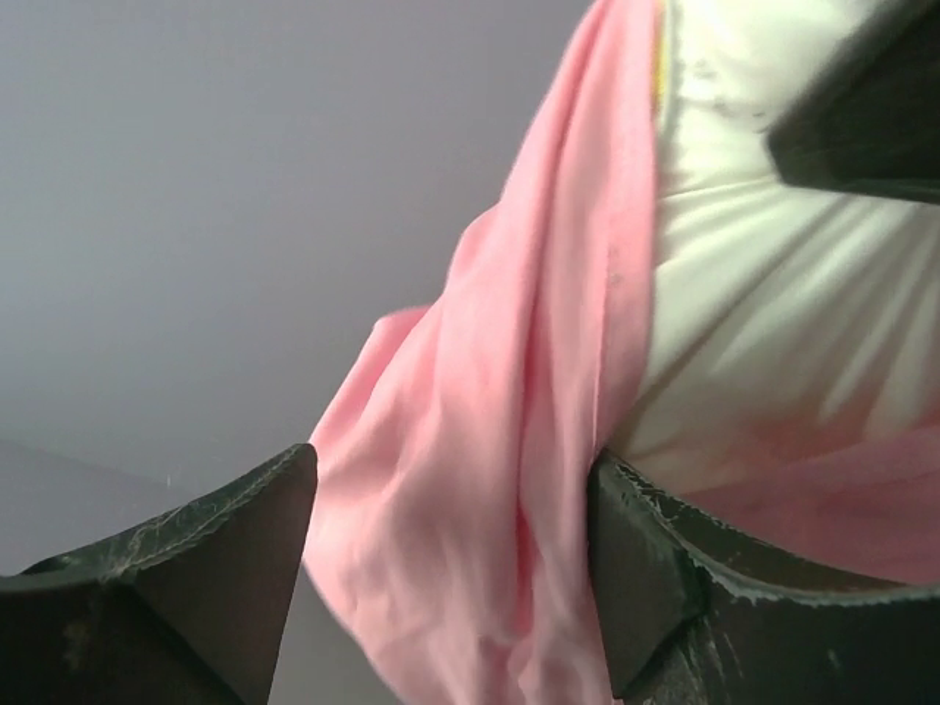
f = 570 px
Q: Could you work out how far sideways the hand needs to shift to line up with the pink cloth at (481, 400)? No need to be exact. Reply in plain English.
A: Roughly 1 cm to the right.
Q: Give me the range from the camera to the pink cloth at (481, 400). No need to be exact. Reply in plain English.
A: It's 13 cm away.
